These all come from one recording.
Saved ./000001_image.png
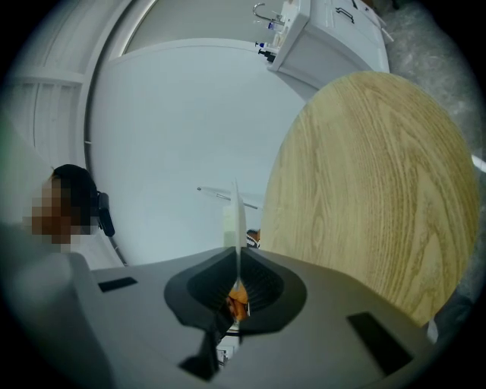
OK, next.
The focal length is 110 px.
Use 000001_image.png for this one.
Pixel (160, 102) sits 59.4 cm from the camera.
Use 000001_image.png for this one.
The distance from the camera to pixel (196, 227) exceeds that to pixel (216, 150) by 25.4 cm.
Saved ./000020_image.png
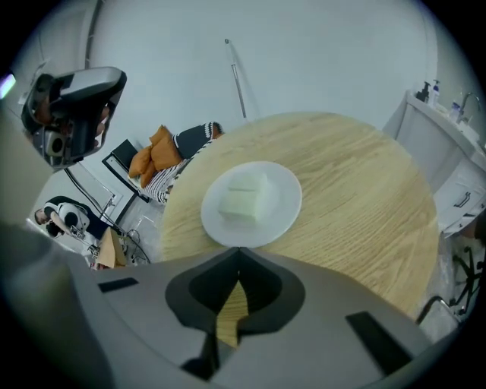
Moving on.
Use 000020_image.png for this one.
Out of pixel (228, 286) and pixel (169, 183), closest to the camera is pixel (228, 286).
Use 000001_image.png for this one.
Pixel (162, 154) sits 75.2 cm from the camera.
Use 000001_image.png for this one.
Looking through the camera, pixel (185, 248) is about 112.7 cm away.
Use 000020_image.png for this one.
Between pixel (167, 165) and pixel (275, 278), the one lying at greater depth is pixel (167, 165).
